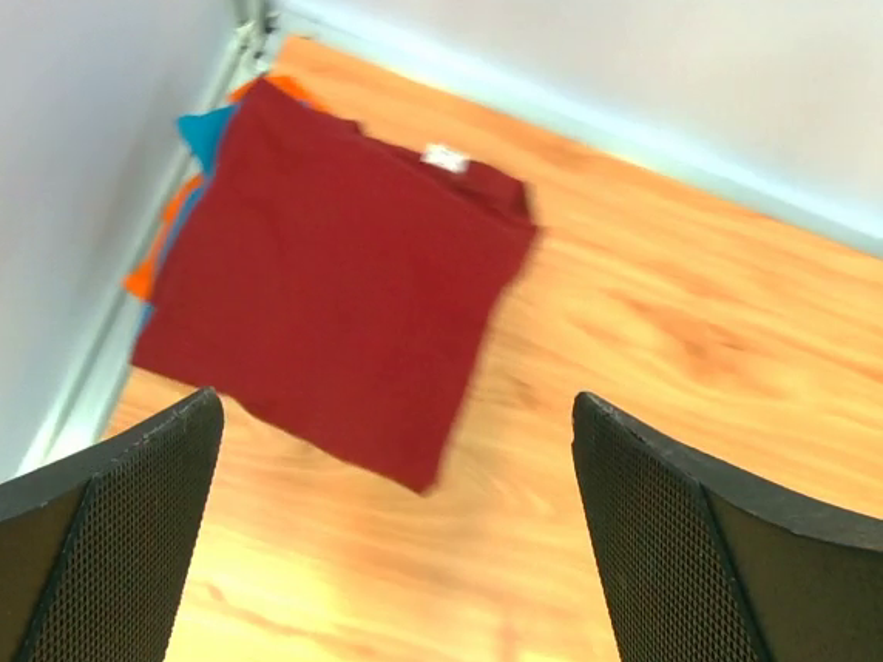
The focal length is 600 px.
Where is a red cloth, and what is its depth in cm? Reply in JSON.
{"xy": [335, 273], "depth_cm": 40.0}
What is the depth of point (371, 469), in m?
0.404
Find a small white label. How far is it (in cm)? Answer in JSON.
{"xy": [439, 155], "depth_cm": 43.6}
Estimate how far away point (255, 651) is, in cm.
40.5
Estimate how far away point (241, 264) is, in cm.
39.3
